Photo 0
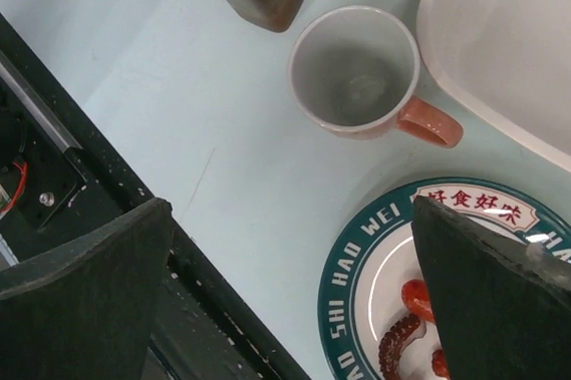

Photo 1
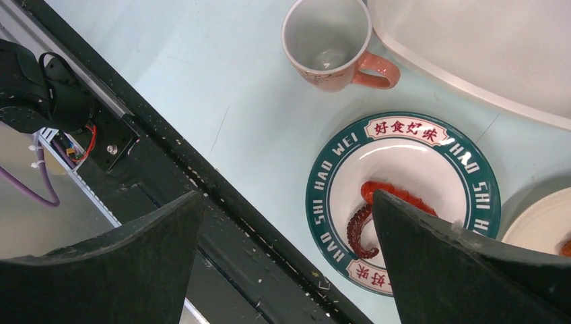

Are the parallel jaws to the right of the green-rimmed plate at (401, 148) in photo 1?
No

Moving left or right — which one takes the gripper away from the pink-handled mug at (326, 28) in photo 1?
Left

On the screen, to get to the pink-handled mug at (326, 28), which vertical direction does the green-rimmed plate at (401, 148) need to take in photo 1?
Up

